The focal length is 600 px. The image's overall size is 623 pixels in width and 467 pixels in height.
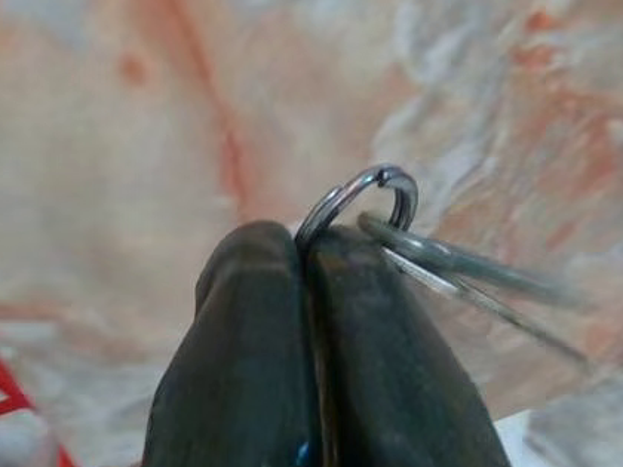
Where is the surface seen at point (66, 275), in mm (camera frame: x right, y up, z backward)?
(-116, -19, -273)

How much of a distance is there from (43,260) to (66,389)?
0.342 ft

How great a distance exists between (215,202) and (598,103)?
21.5cm

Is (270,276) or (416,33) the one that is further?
(416,33)

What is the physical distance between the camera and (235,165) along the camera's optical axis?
0.266m

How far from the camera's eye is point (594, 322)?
533mm

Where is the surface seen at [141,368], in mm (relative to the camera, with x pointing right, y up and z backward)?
(-99, -78, -342)

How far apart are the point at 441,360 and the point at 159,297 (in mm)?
259

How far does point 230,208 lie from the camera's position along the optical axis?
0.924 feet

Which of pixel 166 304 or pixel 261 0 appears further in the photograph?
pixel 166 304

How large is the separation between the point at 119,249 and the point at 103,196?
0.034m

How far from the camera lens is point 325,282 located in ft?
0.257

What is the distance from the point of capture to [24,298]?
273 mm

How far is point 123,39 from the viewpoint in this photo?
0.208 metres

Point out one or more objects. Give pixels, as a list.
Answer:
- key ring [358, 200]

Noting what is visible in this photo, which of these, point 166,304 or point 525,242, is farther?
point 525,242

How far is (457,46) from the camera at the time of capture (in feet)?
0.881

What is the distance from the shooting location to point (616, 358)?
2.006ft
